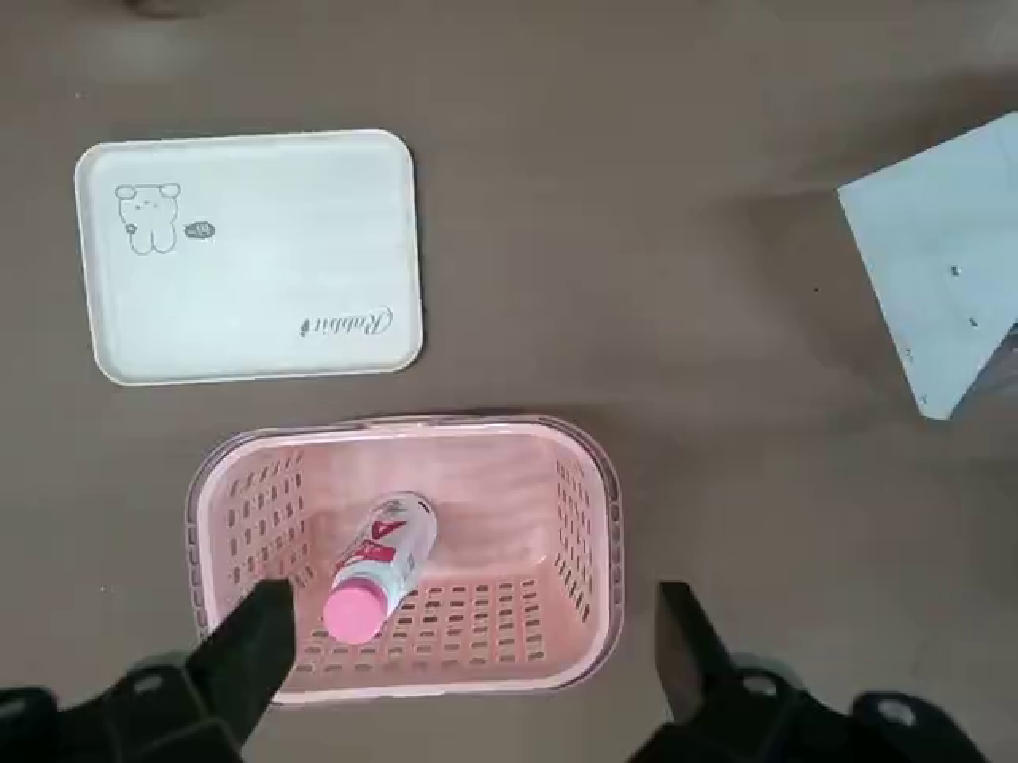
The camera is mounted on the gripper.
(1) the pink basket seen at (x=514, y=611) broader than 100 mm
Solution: Yes.
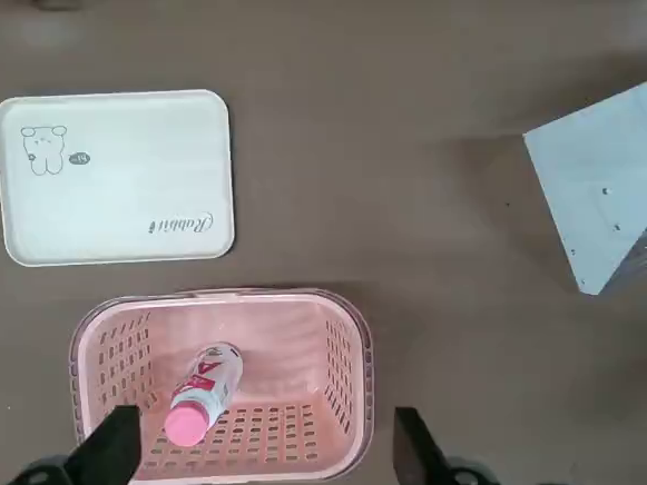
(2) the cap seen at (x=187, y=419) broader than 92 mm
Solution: No.
